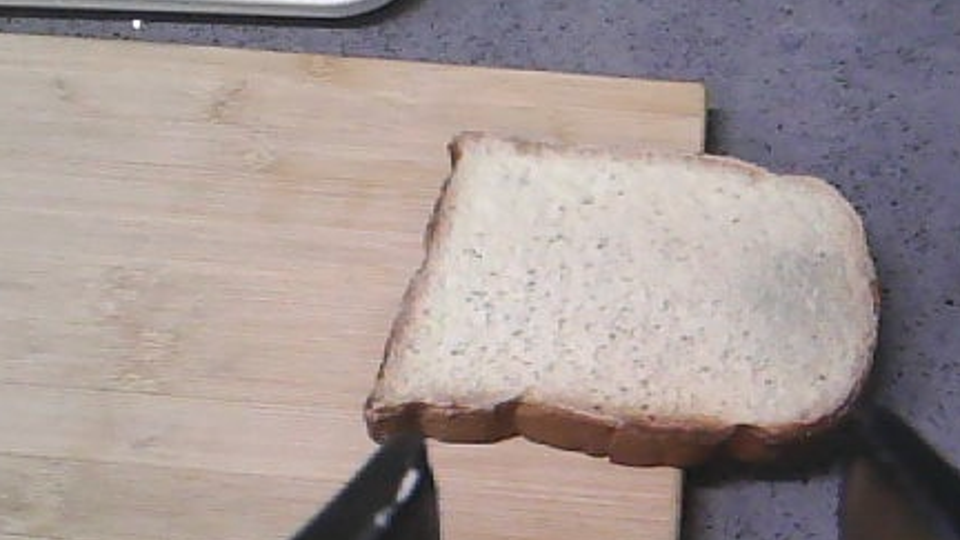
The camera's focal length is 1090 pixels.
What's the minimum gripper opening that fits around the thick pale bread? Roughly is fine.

14 centimetres

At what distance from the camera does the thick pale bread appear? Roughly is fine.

32 centimetres

